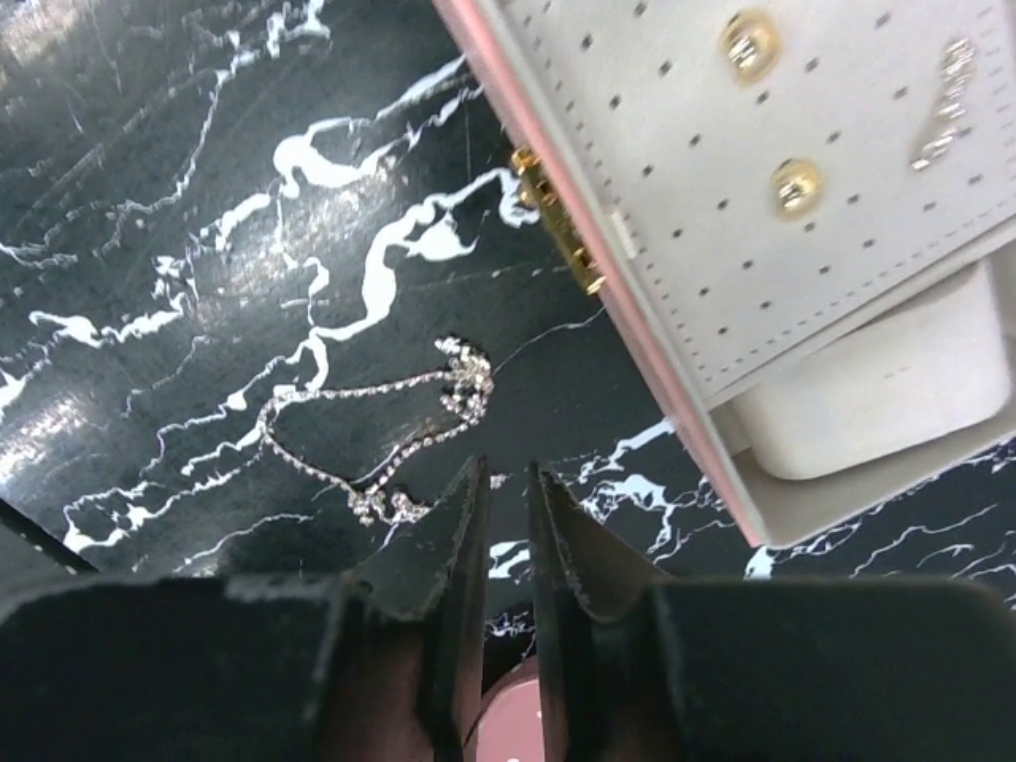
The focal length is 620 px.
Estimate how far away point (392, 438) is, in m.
0.247
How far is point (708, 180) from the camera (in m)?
0.137
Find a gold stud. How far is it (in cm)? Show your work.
Location: (750, 40)
Opposite edges: (728, 56), (776, 32)
Size in pixels = √((776 − 728)² + (56 − 32)²) = 54 px
True size ≈ 1.1 cm
Depth = focal length × true size ÷ size in pixels = 620 × 1.1 ÷ 54 = 12.6 cm
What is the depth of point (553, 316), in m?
0.231
